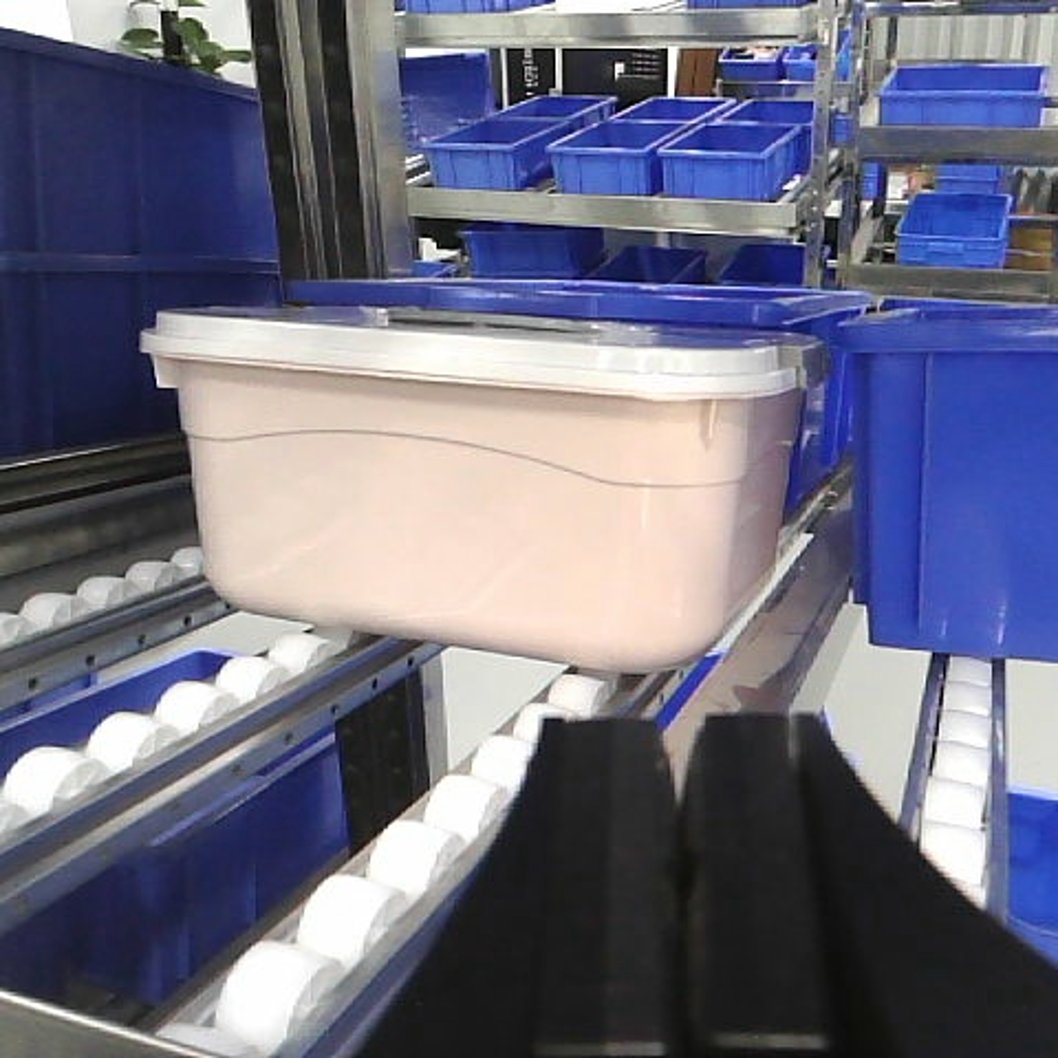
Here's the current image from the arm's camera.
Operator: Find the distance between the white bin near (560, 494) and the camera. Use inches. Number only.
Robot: 18.6
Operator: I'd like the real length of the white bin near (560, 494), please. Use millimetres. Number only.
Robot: 286
